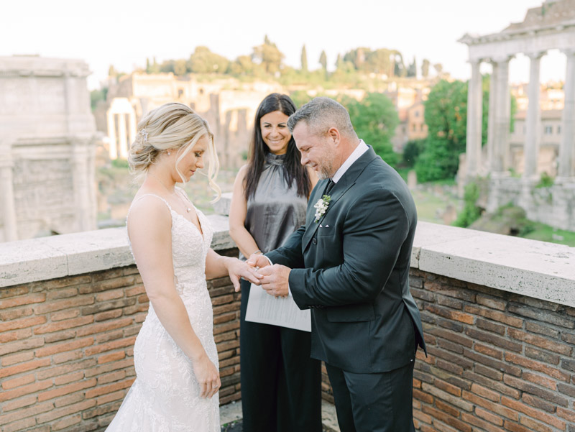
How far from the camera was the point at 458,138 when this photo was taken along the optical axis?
52.3 m

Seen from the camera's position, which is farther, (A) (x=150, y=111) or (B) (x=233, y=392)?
(B) (x=233, y=392)

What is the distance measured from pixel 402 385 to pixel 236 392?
81.0 inches

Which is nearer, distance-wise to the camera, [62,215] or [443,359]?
[443,359]

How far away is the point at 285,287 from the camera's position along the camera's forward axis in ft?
8.06

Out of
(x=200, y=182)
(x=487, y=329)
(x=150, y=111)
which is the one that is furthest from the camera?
(x=200, y=182)

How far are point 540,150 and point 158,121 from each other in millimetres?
50704

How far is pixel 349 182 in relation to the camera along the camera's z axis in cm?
233

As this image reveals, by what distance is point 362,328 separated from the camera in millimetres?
2287

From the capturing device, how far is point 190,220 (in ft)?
8.09

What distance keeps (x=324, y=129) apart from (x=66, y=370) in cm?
215

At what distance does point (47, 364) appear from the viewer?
3176mm

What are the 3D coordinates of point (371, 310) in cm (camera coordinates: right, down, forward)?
(34, 38, 226)

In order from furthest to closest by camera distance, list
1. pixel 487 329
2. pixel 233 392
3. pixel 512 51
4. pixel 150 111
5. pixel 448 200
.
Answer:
pixel 448 200 → pixel 512 51 → pixel 233 392 → pixel 487 329 → pixel 150 111

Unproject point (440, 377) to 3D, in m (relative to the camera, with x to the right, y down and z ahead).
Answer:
(0.88, 0.93, 3.19)

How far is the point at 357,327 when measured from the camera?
230 cm

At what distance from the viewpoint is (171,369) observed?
2357 millimetres

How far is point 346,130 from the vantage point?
2.33 meters

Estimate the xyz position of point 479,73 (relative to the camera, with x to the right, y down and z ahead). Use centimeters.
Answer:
(1400, -1036, 4047)

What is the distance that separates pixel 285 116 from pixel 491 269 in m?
1.39

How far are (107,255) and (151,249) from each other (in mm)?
1230

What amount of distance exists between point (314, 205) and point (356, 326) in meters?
0.56

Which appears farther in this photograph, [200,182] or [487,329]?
[200,182]
